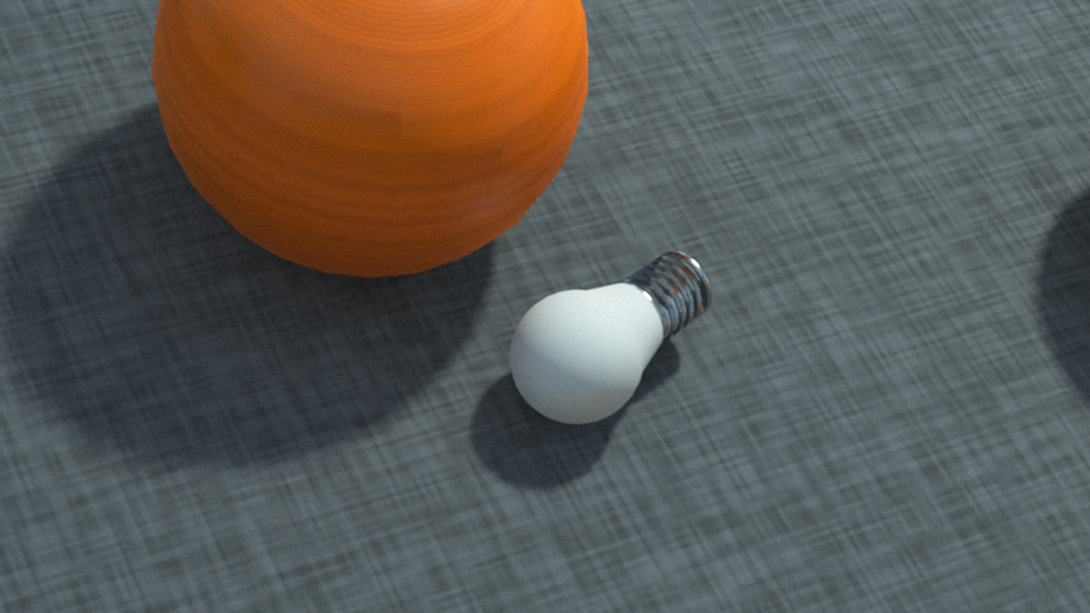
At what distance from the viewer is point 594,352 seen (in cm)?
46.1

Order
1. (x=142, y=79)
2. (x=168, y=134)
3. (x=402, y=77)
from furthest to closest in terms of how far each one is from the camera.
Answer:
1. (x=142, y=79)
2. (x=168, y=134)
3. (x=402, y=77)

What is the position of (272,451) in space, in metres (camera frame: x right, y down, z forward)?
(-0.048, 0.026, 0.464)

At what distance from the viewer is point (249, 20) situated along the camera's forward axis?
0.44m

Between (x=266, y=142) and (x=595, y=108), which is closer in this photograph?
(x=266, y=142)

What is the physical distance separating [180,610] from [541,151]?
0.332ft

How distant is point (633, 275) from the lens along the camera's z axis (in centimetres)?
48.2

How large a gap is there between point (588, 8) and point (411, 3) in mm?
111

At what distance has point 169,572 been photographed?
1.460 feet

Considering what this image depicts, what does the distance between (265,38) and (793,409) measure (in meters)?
0.12

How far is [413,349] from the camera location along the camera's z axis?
19.02 inches

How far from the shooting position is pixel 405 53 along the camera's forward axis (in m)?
0.44

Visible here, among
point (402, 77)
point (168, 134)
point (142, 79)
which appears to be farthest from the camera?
point (142, 79)

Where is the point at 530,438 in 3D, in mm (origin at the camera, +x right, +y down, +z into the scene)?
(-3, 24, 475)

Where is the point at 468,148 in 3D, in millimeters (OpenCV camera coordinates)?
(-13, -27, 446)

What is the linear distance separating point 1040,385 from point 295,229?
0.493 ft

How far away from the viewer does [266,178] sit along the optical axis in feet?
1.47

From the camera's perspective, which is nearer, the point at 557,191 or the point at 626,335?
the point at 626,335

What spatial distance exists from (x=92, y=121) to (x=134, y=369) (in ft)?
0.20

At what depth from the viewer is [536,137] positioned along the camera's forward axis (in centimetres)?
45.5

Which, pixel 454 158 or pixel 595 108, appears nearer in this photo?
pixel 454 158

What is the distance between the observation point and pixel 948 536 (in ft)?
1.57

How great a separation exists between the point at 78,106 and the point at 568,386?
116 millimetres
